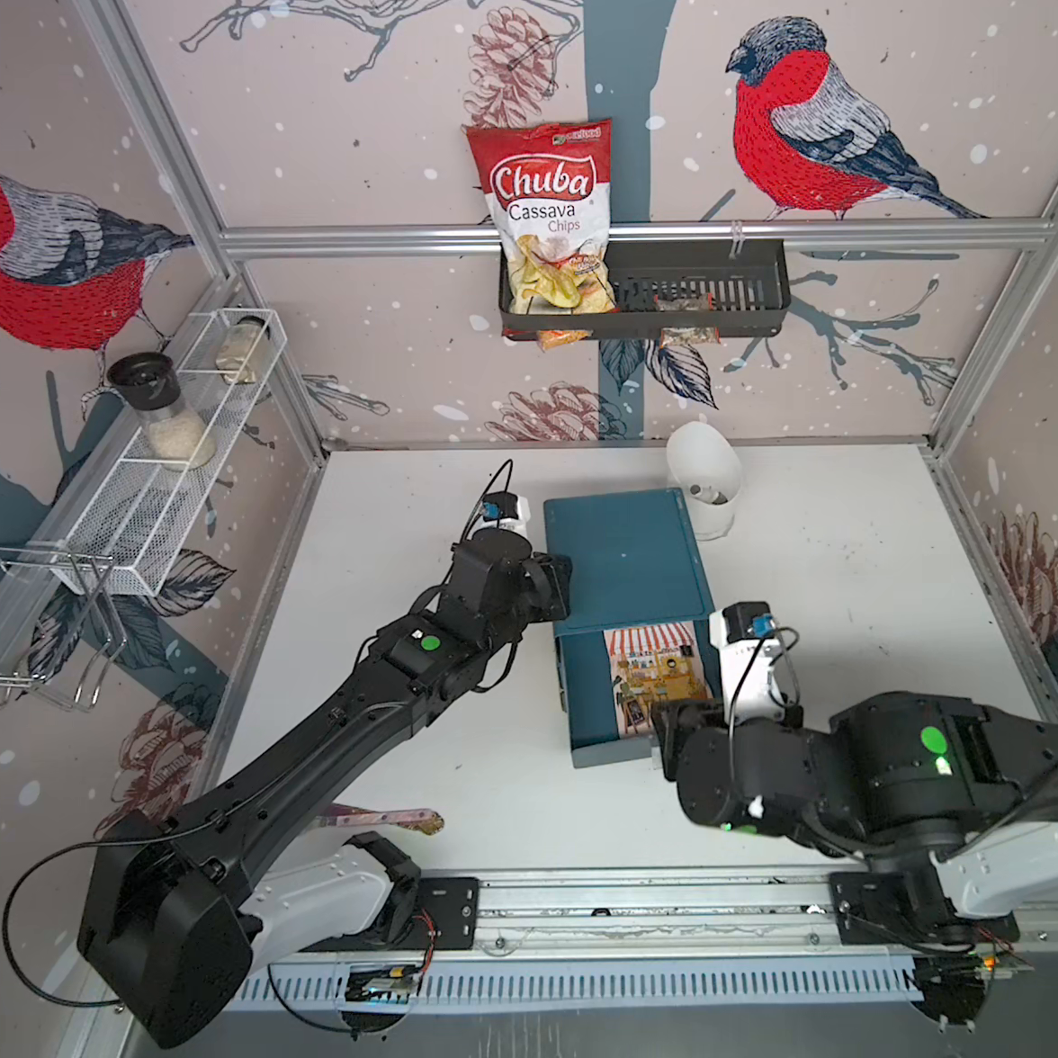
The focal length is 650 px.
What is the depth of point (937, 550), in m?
1.076
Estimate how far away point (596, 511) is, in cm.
84.1
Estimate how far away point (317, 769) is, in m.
0.462
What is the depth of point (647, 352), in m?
1.153
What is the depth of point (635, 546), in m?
0.809
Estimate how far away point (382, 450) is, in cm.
126.5
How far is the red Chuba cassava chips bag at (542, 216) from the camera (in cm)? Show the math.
Opposite edges: (538, 119), (546, 312)
True size ≈ 23.7 cm
Apparent size = √((546 − 538)² + (312 − 119)²) = 193 px
Depth = focal length × true size / apparent size = 650 × 23.7 / 193 = 79.8 cm
